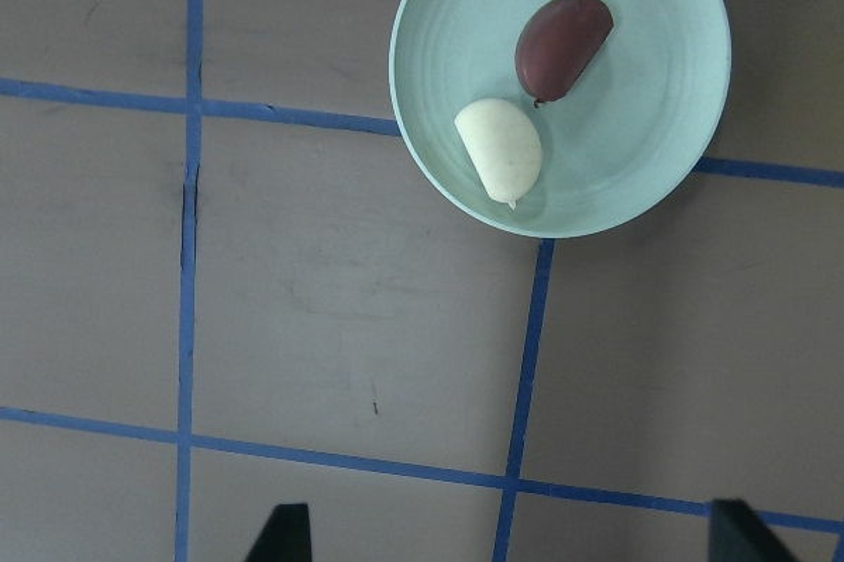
The pale green plate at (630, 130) — how much sideways and how much up or down to line up (centimeters)? A rough figure will do. Answer in a sentence.
=> The horizontal and vertical correction to target the pale green plate is 10 centimetres right and 13 centimetres up.
Robot self-check: advance 40 centimetres in gripper direction; still short of the pale green plate? (Y/N)
=> N.
